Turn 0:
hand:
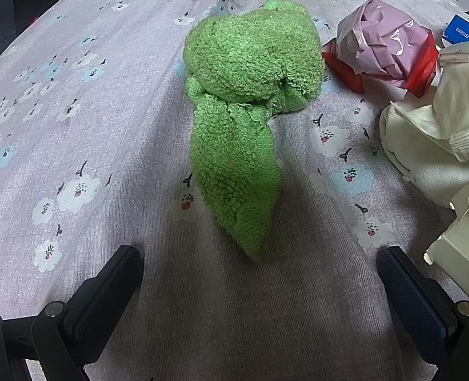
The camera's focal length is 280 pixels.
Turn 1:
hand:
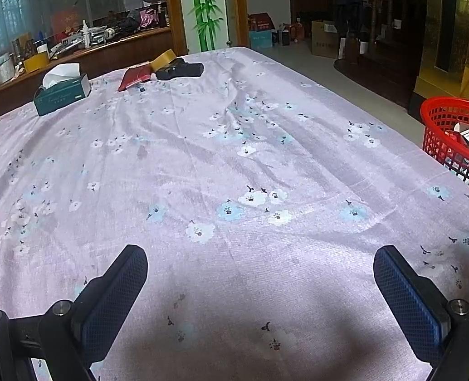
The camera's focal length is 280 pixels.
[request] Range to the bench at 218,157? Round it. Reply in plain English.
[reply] Somewhere near 33 cm.
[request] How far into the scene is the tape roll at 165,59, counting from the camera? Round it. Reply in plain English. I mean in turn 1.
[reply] It's roughly 65 cm from the lens.
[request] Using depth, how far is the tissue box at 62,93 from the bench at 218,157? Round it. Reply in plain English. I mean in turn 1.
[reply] It comes to 51 cm.
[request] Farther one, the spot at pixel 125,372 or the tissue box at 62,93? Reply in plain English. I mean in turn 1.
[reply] The tissue box at 62,93 sits farther back.
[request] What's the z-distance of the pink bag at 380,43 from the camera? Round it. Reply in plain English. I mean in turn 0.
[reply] Estimated at 10 cm.
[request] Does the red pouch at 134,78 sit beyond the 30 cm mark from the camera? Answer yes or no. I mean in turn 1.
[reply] yes
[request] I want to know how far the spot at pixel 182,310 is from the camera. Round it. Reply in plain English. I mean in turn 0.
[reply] Roughly 11 cm from the viewpoint.
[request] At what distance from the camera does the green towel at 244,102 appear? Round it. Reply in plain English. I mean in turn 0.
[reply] I'd estimate 13 cm.
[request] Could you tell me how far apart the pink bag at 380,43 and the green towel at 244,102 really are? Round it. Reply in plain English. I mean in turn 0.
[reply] The distance is about 7 cm.
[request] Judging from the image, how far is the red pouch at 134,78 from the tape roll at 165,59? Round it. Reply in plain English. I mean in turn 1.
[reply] They're about 10 cm apart.
